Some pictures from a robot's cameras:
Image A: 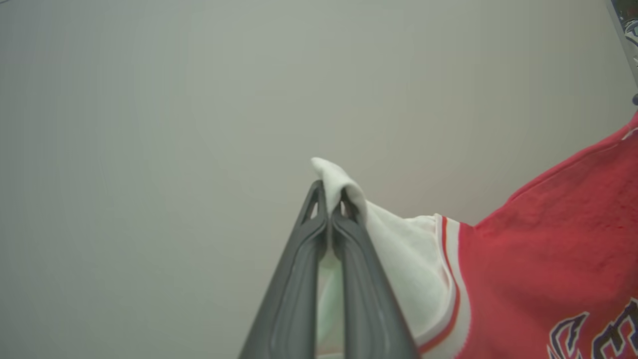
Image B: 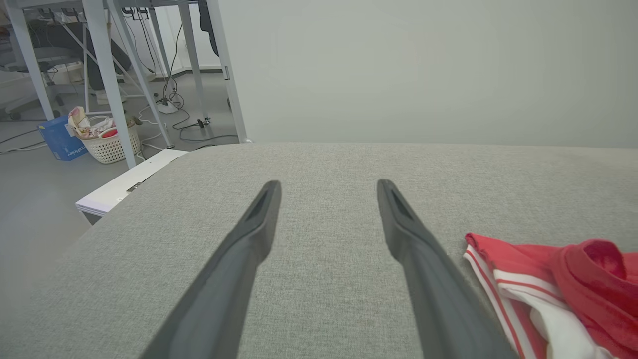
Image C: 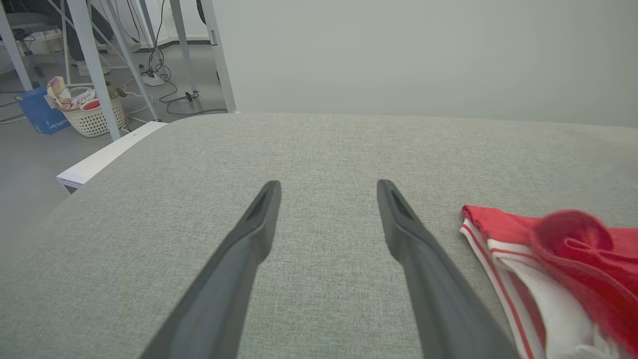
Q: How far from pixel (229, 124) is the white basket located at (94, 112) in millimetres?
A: 1173
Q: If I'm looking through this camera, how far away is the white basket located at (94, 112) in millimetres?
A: 1112
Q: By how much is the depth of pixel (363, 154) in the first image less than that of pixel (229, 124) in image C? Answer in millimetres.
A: 86
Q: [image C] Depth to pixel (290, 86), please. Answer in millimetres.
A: 654
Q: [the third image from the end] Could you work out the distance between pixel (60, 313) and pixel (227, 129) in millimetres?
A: 316
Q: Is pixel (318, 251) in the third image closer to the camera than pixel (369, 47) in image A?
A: yes
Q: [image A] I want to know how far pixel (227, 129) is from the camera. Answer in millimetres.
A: 302
